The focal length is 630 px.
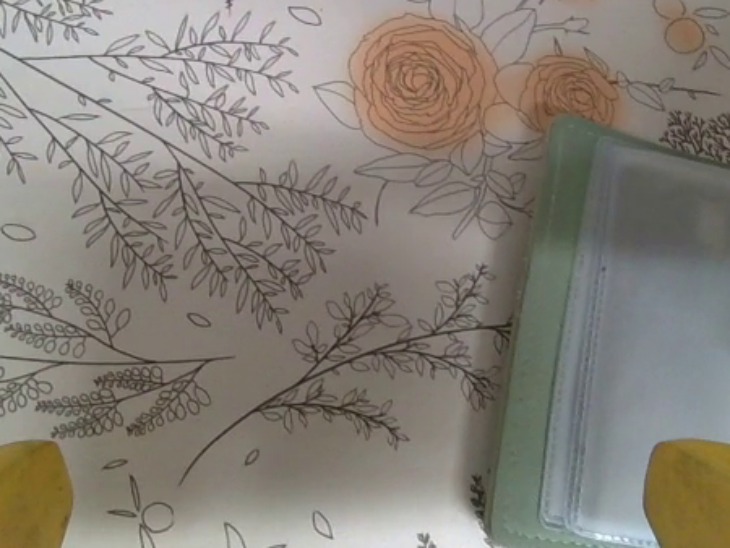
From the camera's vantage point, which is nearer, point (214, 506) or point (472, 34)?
point (214, 506)

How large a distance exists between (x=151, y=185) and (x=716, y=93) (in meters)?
0.158

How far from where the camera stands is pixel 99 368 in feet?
0.481

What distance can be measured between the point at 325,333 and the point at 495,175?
0.060 meters

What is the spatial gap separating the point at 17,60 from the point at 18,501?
0.393 feet

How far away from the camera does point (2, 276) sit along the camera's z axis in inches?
5.79

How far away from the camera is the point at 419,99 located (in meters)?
0.166

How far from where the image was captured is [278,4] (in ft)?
0.542

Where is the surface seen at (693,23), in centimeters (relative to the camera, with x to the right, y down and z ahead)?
(9.6, -7.3, 17.9)

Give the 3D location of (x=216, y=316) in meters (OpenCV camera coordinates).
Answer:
(-0.035, 0.010, 0.151)

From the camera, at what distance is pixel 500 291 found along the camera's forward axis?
160 mm

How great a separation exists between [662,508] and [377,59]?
123mm

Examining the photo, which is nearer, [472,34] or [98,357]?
[98,357]

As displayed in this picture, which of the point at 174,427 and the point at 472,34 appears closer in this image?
the point at 174,427

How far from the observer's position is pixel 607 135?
0.162m

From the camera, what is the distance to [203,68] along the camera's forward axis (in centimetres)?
16.0

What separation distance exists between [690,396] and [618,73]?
0.291 ft

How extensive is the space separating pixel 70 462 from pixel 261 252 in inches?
2.50

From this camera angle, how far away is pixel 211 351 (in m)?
0.150

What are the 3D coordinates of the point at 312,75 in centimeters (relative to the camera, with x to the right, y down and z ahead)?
(-1.4, -5.2, 16.3)

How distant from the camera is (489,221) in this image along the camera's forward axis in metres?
0.163
